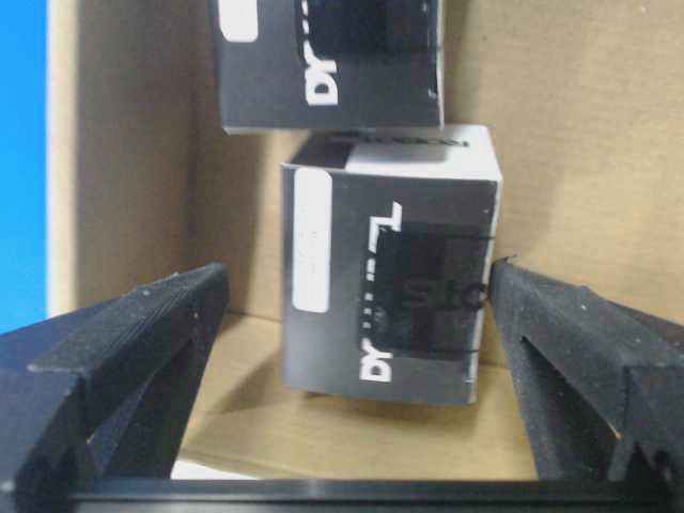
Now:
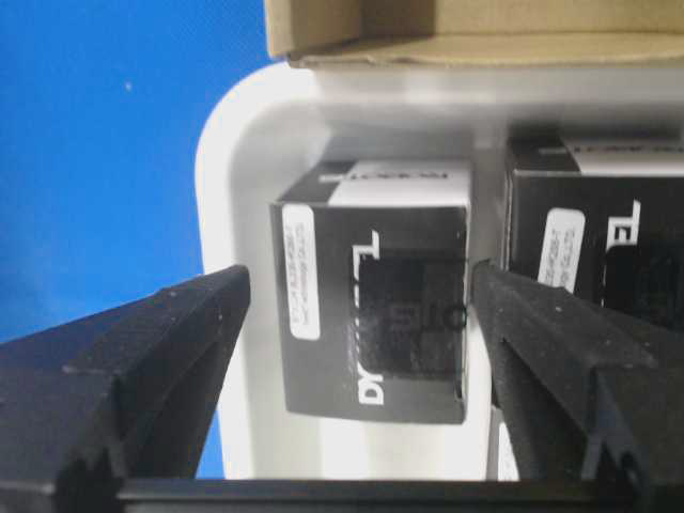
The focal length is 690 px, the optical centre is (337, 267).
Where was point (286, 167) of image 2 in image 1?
hidden
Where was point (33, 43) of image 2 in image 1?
out of view
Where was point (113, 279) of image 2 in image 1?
out of view
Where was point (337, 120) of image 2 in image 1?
hidden
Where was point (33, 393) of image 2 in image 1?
on the gripper
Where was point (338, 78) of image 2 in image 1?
hidden
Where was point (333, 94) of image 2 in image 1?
hidden
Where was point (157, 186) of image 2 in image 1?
out of view
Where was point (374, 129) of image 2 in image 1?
hidden
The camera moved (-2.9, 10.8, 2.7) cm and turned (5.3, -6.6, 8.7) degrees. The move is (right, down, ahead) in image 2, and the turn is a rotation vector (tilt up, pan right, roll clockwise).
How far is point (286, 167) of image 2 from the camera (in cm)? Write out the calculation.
Match in image 1: hidden, so can't triangulate
Estimated depth ≈ 19.7 cm
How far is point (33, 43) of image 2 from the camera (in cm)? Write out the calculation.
Match in image 1: out of view, so can't triangulate
Estimated depth ≈ 22.4 cm
